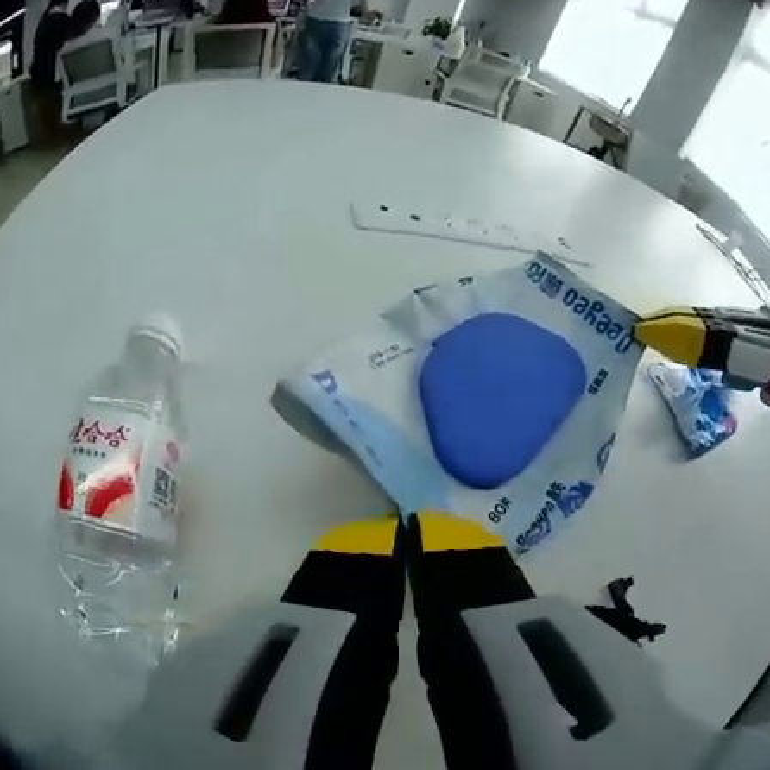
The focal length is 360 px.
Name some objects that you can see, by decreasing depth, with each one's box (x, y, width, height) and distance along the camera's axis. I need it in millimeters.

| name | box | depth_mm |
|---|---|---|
| white office chair | [504, 81, 76, 61] | 2523 |
| white office chair | [369, 45, 71, 55] | 2238 |
| white office chair | [440, 48, 88, 71] | 2154 |
| white power strip | [350, 202, 239, 64] | 333 |
| blue snack wrapper | [647, 363, 90, 96] | 254 |
| blue rounded object | [418, 312, 169, 178] | 157 |

